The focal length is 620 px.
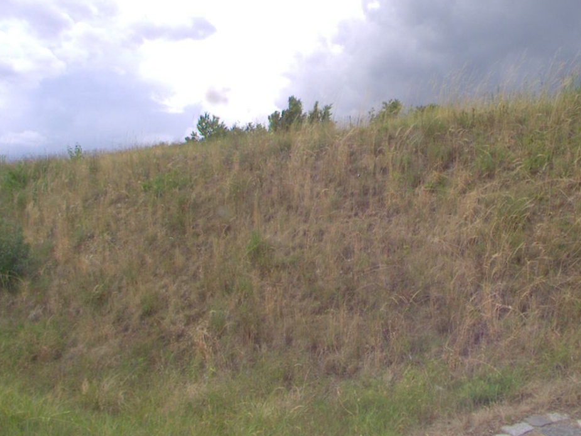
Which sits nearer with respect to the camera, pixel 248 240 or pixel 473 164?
pixel 473 164

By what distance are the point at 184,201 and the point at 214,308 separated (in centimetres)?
358

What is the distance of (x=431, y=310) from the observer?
6.55 m

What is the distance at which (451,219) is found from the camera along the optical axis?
786cm

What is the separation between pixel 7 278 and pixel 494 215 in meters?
8.53

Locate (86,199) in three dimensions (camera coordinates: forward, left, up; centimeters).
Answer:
(1426, 443, 39)

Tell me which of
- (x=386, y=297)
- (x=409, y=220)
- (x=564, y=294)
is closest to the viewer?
(x=564, y=294)

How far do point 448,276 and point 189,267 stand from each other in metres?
4.23

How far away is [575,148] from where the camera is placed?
7980 mm

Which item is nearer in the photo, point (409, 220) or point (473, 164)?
point (409, 220)

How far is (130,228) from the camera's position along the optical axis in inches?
461

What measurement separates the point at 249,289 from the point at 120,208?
5652mm

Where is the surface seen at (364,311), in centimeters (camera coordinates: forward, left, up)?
(708, -87, -104)

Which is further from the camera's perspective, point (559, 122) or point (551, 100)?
point (551, 100)

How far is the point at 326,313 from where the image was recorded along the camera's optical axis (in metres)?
7.30

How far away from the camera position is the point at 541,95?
10155 millimetres

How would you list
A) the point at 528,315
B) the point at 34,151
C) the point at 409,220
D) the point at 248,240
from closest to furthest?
the point at 528,315, the point at 409,220, the point at 248,240, the point at 34,151

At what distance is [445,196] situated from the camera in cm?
824

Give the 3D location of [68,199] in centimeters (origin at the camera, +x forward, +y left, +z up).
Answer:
(1466, 494, 40)

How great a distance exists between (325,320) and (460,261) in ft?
5.63

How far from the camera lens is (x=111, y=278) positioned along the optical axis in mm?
10182

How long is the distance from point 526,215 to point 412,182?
2109mm

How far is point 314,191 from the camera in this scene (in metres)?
9.84
